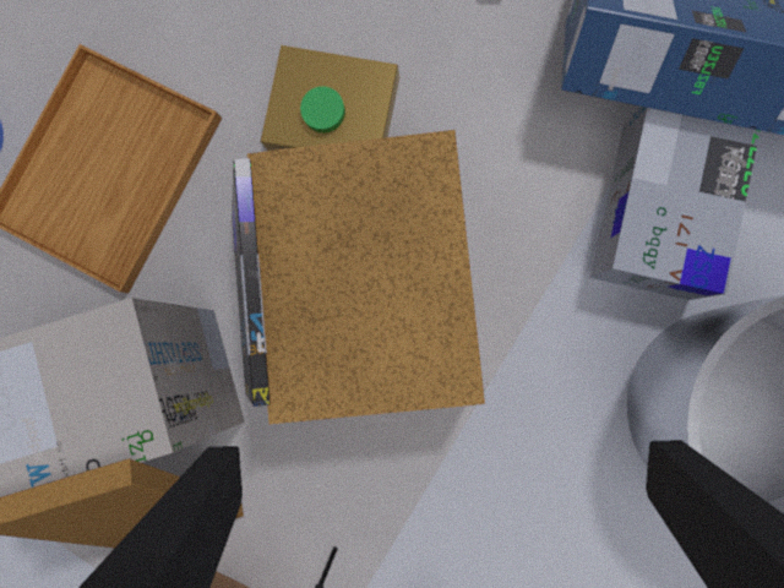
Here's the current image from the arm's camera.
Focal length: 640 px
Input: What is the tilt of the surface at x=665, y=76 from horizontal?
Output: 50 deg
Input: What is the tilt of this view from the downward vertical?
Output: 6 deg
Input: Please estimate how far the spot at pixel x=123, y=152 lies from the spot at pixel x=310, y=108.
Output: 0.11 metres
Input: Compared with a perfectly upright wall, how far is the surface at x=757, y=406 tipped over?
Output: 90 deg
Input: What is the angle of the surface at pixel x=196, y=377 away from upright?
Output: 0 deg
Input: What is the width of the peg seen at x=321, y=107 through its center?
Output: 0.02 metres
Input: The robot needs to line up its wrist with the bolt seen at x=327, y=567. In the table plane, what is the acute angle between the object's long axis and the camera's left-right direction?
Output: 68 deg
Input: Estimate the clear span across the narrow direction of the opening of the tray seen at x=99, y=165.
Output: 0.08 metres
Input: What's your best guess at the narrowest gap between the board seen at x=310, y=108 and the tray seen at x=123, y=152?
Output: 0.03 metres
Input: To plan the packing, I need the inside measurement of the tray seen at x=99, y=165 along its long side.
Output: 0.10 metres
